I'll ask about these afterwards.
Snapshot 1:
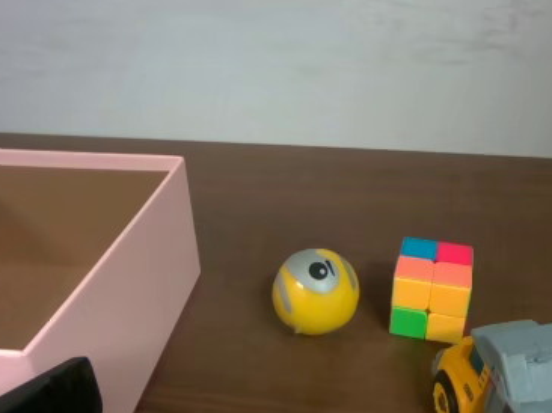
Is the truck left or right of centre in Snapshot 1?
right
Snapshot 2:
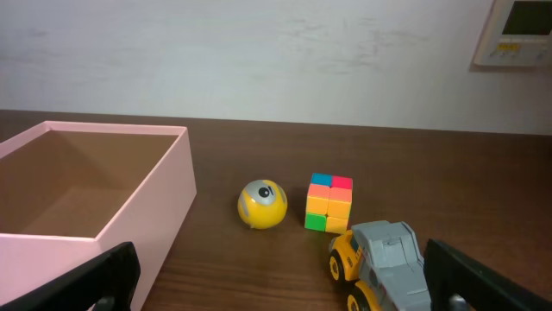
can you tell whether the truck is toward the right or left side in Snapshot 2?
right
